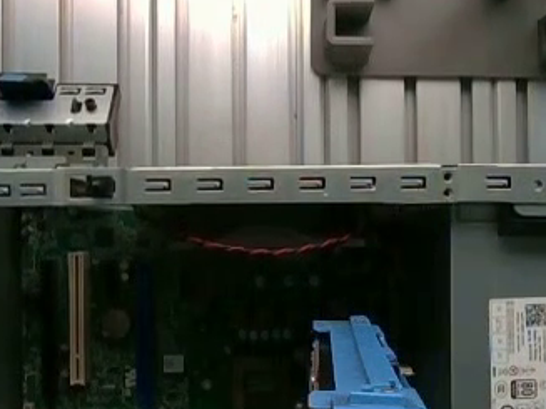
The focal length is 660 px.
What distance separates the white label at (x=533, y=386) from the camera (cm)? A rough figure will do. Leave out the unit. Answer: 29
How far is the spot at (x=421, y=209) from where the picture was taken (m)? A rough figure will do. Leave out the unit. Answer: 0.36
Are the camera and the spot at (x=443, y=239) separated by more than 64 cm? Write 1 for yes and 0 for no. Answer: 0
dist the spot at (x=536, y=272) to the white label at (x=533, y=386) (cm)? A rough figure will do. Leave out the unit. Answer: 5
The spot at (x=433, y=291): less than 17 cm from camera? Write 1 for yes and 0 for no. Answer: 0
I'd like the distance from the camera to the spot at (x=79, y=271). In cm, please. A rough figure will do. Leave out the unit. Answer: 44
